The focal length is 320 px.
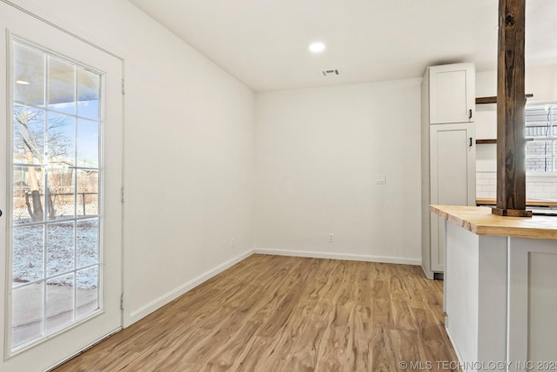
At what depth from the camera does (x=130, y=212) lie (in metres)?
2.51

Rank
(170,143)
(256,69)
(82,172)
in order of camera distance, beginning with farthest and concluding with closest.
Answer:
(256,69) > (170,143) > (82,172)

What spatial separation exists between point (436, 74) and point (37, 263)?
4215 millimetres

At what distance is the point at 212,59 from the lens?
3732 mm

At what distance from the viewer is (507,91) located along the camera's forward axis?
182 centimetres

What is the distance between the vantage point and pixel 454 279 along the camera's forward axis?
2096mm

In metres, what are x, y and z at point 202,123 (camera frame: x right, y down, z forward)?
(-0.87, -0.71, 3.58)

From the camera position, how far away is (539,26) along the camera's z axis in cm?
297

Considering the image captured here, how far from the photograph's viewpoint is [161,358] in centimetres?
203

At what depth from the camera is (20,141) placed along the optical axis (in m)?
1.72

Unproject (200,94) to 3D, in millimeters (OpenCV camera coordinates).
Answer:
(-880, -1031, 3526)

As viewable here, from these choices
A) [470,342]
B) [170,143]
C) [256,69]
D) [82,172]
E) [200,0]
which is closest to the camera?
[470,342]

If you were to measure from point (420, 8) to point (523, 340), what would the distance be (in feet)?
8.21

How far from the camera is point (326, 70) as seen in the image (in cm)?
410

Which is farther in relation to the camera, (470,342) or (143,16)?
(143,16)

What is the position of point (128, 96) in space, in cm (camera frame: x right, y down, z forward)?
(-120, -71, 250)

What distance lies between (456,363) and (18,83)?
3.04 meters

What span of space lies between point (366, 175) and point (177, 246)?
9.29ft

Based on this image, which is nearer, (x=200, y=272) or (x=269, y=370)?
(x=269, y=370)

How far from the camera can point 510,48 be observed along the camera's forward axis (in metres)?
1.82

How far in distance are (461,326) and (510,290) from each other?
0.63 meters

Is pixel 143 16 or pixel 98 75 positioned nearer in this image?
pixel 98 75

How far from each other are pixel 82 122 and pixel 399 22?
276cm
